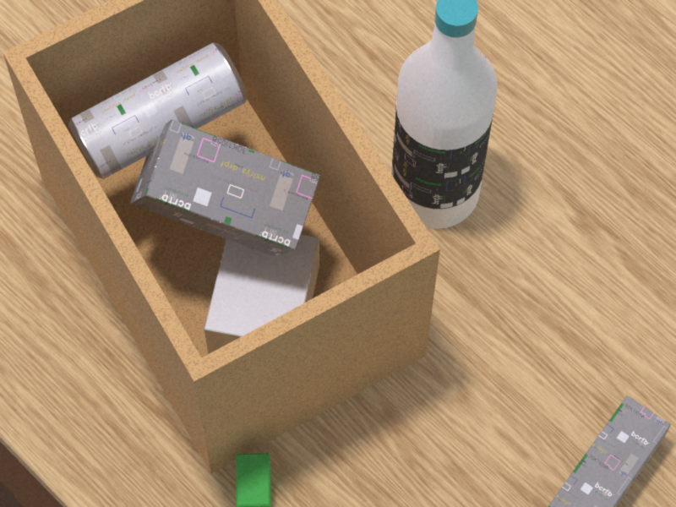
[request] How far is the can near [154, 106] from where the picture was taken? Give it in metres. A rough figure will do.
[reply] The z-distance from the camera to the can near [154, 106] is 1.5 m.
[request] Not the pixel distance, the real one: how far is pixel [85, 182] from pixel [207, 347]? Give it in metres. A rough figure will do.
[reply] Pixel [85, 182] and pixel [207, 347] are 0.2 m apart.
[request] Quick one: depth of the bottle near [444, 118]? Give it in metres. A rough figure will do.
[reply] The depth of the bottle near [444, 118] is 1.5 m.
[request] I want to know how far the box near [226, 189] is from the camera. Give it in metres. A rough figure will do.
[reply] The box near [226, 189] has a depth from the camera of 1.5 m.
